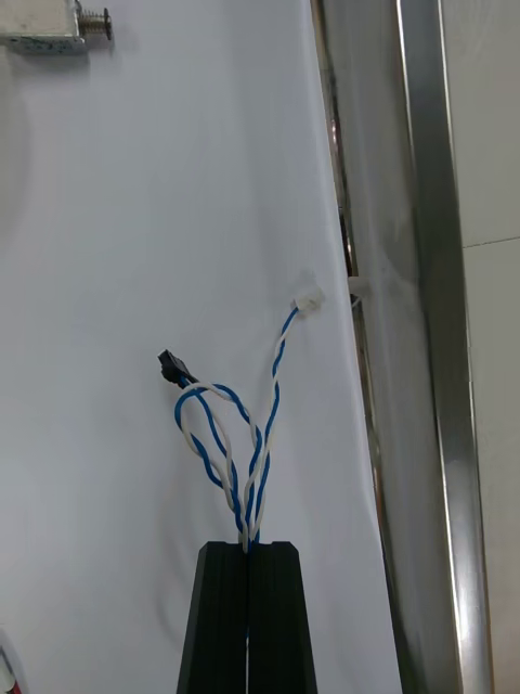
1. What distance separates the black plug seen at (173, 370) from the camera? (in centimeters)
Looks like 13.4 centimeters.
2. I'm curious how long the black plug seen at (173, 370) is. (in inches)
It's 0.5 inches long.
